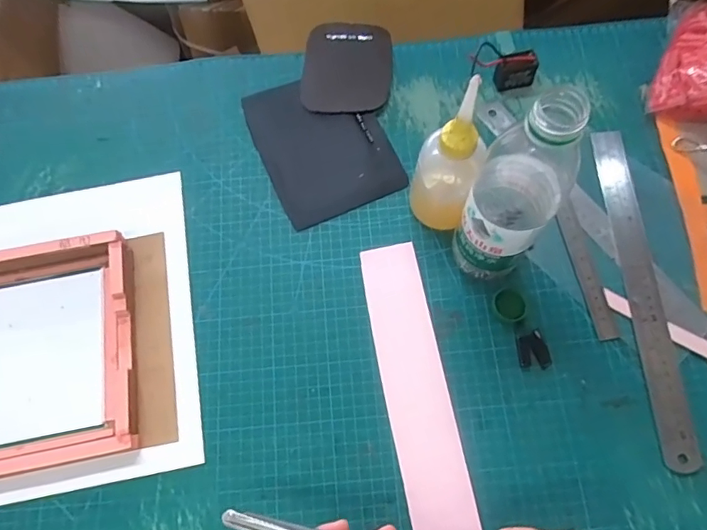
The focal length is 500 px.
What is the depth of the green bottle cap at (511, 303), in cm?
45.8
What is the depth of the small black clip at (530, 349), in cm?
44.6
